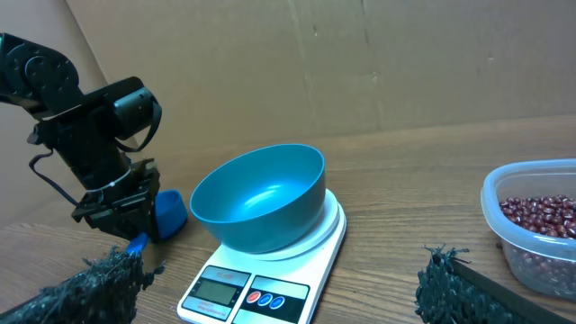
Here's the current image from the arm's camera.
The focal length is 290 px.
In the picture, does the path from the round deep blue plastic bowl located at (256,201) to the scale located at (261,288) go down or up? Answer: down
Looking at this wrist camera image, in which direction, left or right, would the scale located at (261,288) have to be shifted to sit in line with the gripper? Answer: right
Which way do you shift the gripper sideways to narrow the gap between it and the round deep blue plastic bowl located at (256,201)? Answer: left
